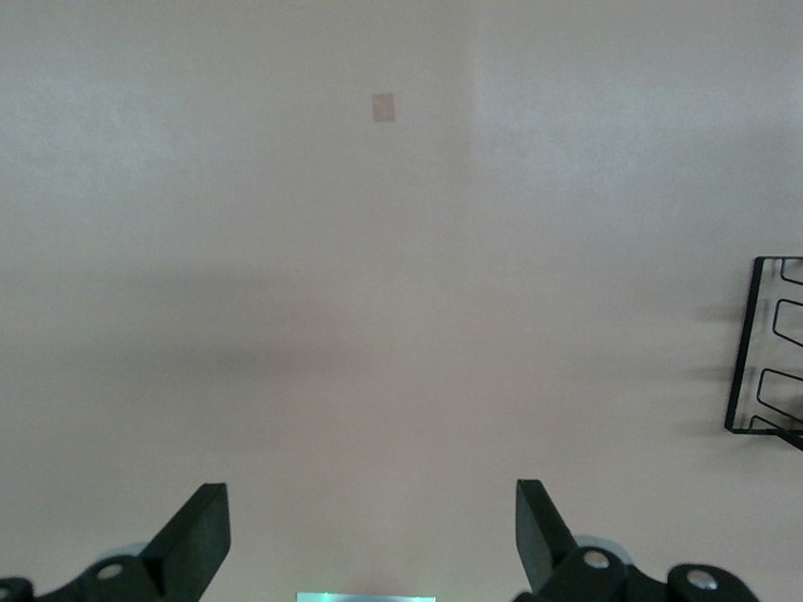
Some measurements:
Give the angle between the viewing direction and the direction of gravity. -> 12 deg.
